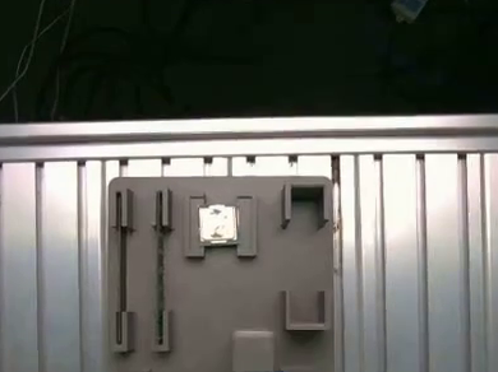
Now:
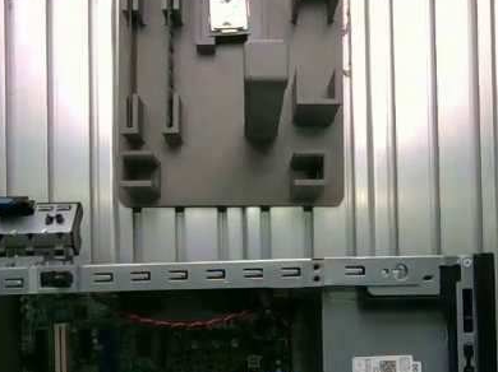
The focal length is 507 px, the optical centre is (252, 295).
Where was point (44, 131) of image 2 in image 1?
[34, 334]
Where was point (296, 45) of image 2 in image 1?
[287, 250]
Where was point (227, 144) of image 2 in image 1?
[218, 352]
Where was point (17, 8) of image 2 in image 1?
[6, 209]
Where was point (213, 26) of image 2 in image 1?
[203, 237]
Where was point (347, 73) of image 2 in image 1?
[338, 271]
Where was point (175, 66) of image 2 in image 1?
[165, 274]
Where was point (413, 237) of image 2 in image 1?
out of view
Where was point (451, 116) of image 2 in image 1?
[442, 318]
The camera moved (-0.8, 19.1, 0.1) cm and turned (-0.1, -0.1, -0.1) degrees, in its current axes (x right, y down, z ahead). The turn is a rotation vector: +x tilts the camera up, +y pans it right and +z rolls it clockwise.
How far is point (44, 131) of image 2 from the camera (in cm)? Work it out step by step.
Same point in image 1: (34, 334)
Lens distortion: small
Without the rotation = (34, 334) rotated by (0.1, 0.1, 0.1) degrees = (35, 333)
Parallax in y = 333 - 131 = 202 px
Pixels from centre = 333 - 295 = 38 px
Depth = (focal length * move down - pixels from centre * move ahead) / parallax = (507 * 19.1 - 38 * 0.1) / 202 = (9683.7 - 3.8) / 202 = 9679.9 / 202 = 47.9 cm
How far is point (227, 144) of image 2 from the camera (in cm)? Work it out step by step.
Same point in image 1: (218, 352)
Lens distortion: small
Without the rotation = (218, 352) rotated by (0.1, 0.1, 0.1) degrees = (219, 351)
Parallax in y = 351 - 144 = 207 px
Pixels from centre = 351 - 295 = 56 px
Depth = (focal length * move down - pixels from centre * move ahead) / parallax = (507 * 19.1 - 56 * 0.1) / 207 = (9683.7 - 5.6) / 207 = 9678.1 / 207 = 46.8 cm
